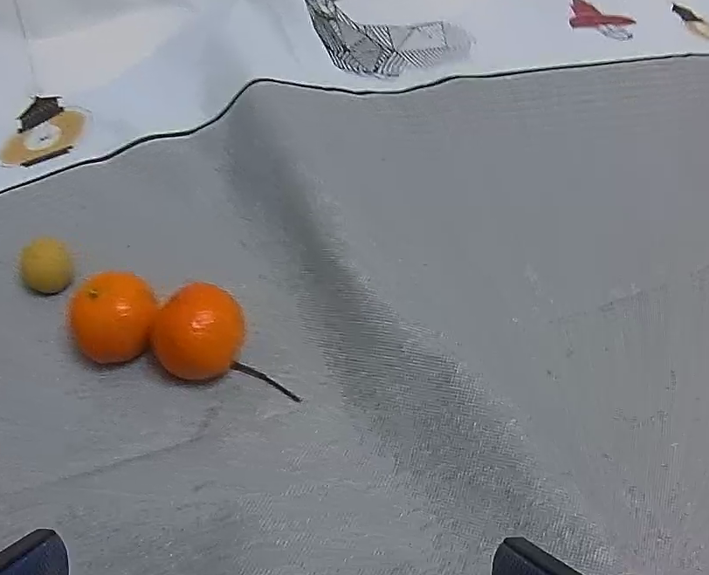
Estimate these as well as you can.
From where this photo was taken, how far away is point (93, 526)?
207 millimeters
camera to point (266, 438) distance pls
235 millimeters
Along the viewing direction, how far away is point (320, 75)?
422 millimeters
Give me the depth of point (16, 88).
417 millimeters
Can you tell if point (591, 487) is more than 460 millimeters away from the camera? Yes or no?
No
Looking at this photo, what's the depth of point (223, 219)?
321 millimeters
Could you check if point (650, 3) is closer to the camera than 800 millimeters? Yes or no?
Yes
